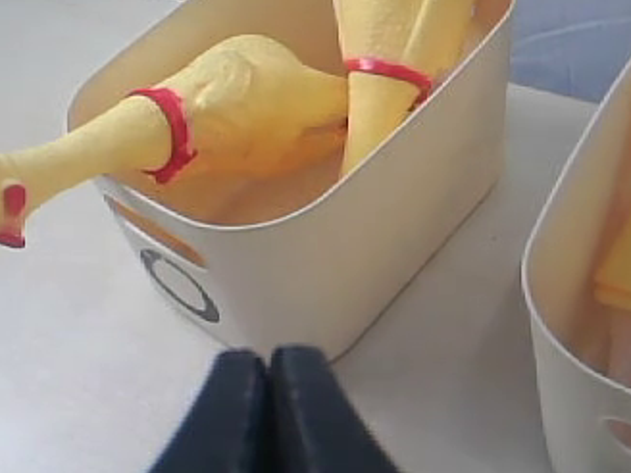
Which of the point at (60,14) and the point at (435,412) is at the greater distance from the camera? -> the point at (60,14)
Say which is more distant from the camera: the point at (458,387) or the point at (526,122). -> the point at (526,122)
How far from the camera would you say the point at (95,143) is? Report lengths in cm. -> approximately 46.0 centimeters
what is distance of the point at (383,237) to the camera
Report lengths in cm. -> approximately 51.8 centimeters
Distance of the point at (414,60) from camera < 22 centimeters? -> no
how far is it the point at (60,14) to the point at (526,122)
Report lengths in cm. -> approximately 44.2 centimeters
